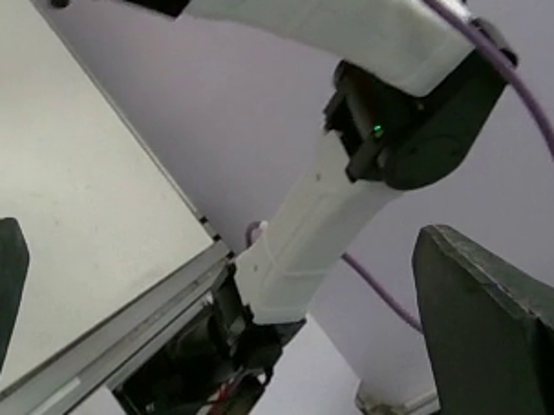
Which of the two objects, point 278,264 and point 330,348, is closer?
point 278,264

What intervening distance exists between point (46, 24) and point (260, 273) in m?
0.522

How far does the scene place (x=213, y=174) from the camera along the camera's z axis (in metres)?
0.990

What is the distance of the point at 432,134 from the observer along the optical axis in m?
0.453

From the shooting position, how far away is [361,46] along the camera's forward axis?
39.4 cm

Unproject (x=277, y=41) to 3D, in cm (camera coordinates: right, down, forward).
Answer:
(0.0, -21.5, 91.5)

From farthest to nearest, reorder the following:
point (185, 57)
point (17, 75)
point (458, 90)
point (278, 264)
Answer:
1. point (185, 57)
2. point (17, 75)
3. point (278, 264)
4. point (458, 90)

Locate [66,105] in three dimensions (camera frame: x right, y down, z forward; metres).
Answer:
(-0.254, -0.123, 0.847)

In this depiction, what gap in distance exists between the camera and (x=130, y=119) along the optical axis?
1.005 m

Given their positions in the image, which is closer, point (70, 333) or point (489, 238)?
point (70, 333)

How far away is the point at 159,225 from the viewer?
85.6 centimetres

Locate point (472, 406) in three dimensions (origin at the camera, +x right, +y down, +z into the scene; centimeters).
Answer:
(3.0, 3.1, 11.6)

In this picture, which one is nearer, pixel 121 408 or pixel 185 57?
pixel 121 408

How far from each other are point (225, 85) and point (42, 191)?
1.049ft

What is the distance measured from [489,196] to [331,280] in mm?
240

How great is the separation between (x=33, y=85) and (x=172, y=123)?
22.1cm

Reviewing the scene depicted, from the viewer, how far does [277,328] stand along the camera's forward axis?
2.098ft

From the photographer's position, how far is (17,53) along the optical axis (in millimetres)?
827

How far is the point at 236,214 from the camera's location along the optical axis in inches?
39.07

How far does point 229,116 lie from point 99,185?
0.749ft

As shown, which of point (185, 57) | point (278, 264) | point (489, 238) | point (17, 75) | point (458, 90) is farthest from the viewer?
point (185, 57)

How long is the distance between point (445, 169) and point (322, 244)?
4.68 inches

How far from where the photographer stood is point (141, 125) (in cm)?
100.2
